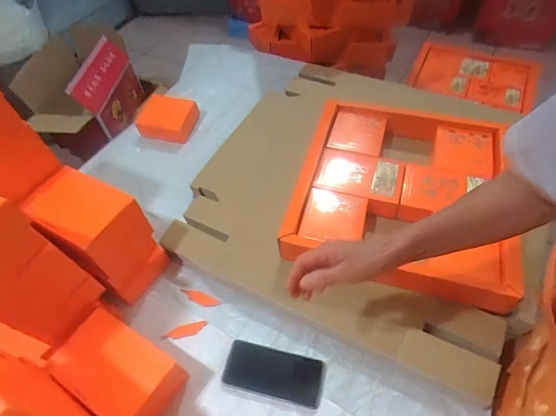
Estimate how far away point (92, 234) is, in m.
0.627
